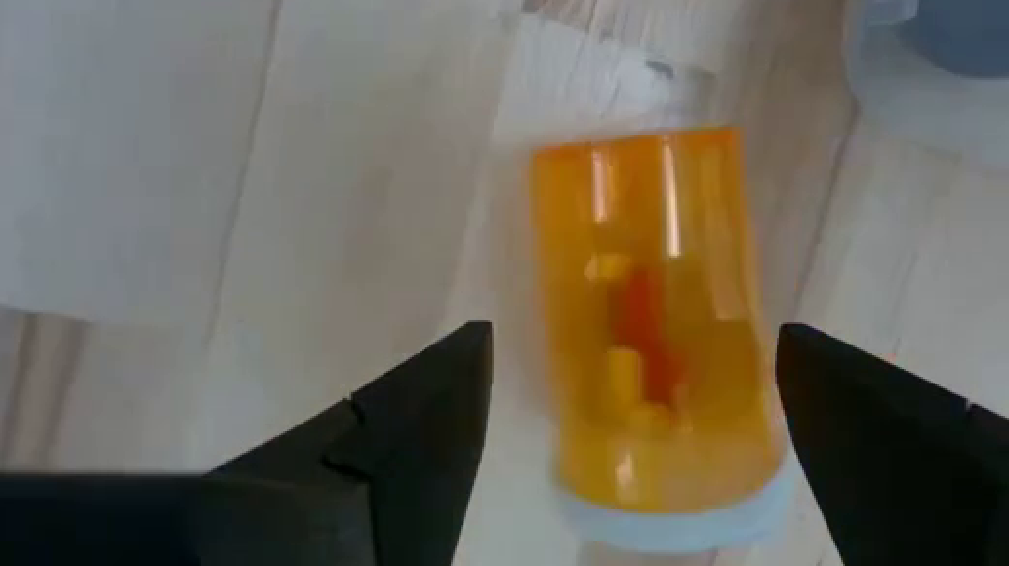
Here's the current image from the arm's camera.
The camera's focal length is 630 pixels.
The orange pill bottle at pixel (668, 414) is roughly 0.04m across.
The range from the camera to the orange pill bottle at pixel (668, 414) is 0.12m.
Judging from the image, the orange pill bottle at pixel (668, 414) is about 0.08m long.
